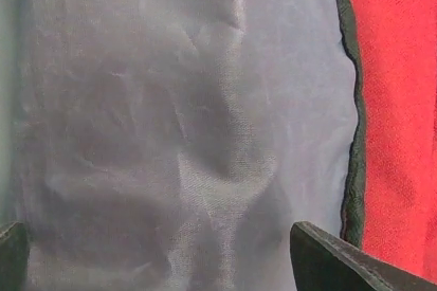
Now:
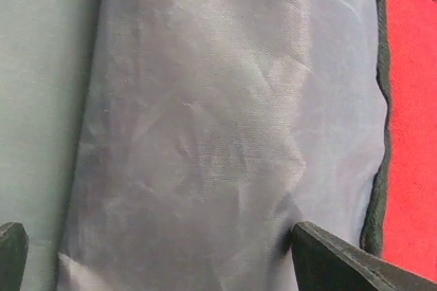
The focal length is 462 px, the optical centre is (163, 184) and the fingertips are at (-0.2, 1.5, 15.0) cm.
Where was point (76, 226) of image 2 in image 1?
[21, 205]
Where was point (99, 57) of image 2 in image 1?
[27, 34]
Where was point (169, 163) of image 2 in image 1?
[106, 135]
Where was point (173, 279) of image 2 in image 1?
[123, 257]
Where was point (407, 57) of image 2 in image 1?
[378, 14]
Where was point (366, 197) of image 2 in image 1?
[343, 168]
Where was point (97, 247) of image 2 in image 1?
[44, 225]
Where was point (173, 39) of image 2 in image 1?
[98, 10]
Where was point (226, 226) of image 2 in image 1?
[171, 199]
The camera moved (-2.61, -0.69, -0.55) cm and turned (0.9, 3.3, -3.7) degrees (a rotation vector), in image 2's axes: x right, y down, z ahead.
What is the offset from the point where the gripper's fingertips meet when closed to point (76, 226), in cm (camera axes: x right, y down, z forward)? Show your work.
Match in image 1: (21, 205)
Lens distortion: small
With the camera's turn undone = (21, 205) rotated by (-0.9, -3.3, 3.7) degrees = (-10, 202)
Parallax in x = -10 - 76 = -86 px
Pixels from centre = -10 - 163 = -173 px
Depth = (focal length * move right - pixels from centre * move ahead) / parallax = (462 * (-2.61) - (-173) * (-0.55)) / (-86) = (-1205.82 - 95.15) / (-86) = -1300.97 / (-86) = 15.1 cm
Right of the camera = (x - centre x) * depth / focal length = (76 - 163) * 15.1 / 462 = -2.8 cm
Down from the camera = (y - centre y) * depth / focal length = (226 - 184) * 15.1 / 462 = 1.4 cm
From the fingertips = (right, down, depth) - fingertips = (-2.8, 1.4, 15.1) - (-0.2, 1.5, 15.0) = (-2.6, -0.1, 0.1) cm
Between the fingers? maybe
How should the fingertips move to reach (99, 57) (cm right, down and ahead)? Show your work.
Match in image 1: (27, 34)
Lens distortion: small
With the camera's turn undone = (27, 34) rotated by (-0.9, -3.3, 3.7) degrees = (8, 30)
Parallax in x = 8 - 99 = -91 px
Pixels from centre = 8 - 163 = -155 px
Depth = (focal length * move right - pixels from centre * move ahead) / parallax = (462 * (-2.61) - (-155) * (-0.55)) / (-91) = (-1205.82 - 85.25) / (-91) = -1291.07 / (-91) = 14.2 cm
Right of the camera = (x - centre x) * depth / focal length = (99 - 163) * 14.2 / 462 = -2.0 cm
Down from the camera = (y - centre y) * depth / focal length = (57 - 184) * 14.2 / 462 = -3.9 cm
From the fingertips = (right, down, depth) - fingertips = (-2.0, -3.9, 14.2) - (-0.2, 1.5, 15.0) = (-1.8, -5.4, -0.8) cm
Between the fingers? no
